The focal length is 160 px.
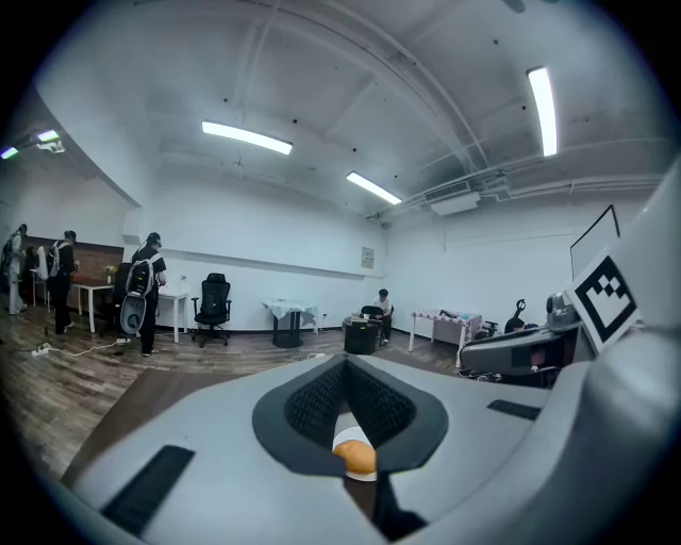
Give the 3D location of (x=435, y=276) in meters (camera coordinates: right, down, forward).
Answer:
(2.263, 0.052, 3.669)

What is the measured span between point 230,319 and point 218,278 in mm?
871

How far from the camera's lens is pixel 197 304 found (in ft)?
8.17

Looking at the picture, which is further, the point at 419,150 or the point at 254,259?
the point at 254,259

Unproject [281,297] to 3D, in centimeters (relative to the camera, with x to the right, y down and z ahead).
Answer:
(-139.2, 52.4, 344.9)

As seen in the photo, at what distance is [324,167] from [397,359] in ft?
11.62

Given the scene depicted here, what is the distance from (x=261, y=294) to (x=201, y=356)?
5.500 ft

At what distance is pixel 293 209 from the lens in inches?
140.29

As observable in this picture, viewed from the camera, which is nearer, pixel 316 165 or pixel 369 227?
pixel 316 165

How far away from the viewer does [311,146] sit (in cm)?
246.3

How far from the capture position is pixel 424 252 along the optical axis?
3981mm

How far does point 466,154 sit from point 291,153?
125.30 inches

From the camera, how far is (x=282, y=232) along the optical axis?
135.40 inches

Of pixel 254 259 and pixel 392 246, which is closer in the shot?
pixel 254 259

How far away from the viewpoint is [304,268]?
3.77m

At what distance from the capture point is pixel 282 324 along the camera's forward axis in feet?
11.11

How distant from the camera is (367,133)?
7.202 feet
